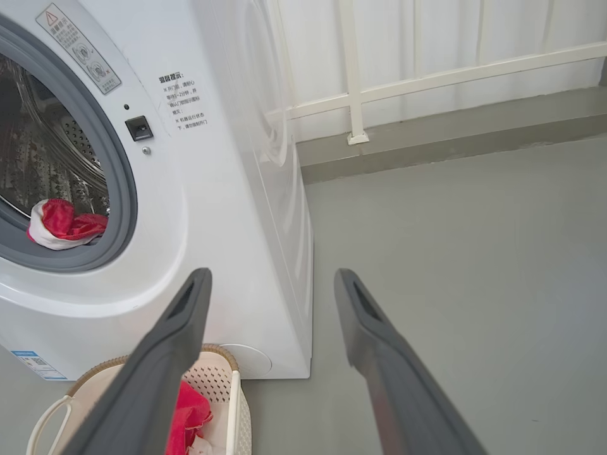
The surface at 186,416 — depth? About 42.5 centimetres.
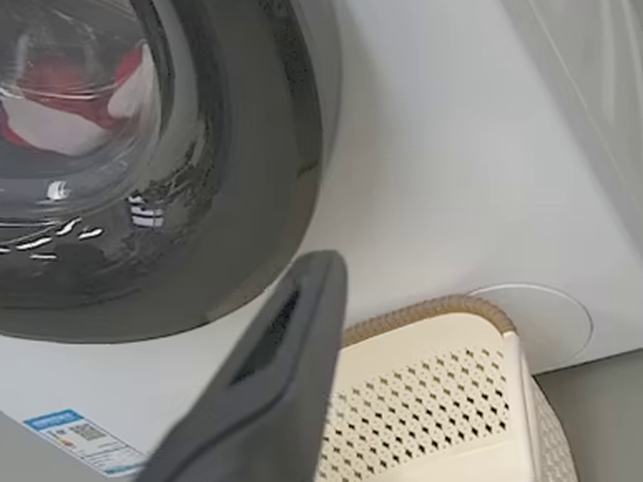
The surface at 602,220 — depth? About 50.1 centimetres.
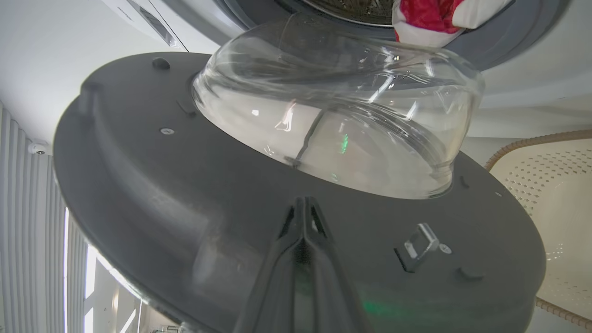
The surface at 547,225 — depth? About 31.6 centimetres.
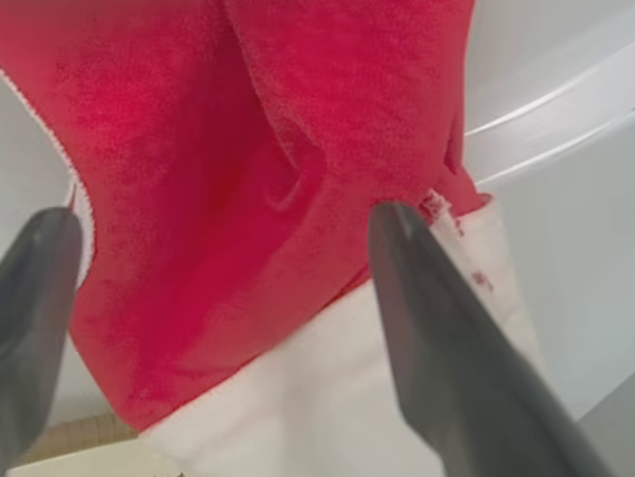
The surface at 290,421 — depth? About 21.8 centimetres.
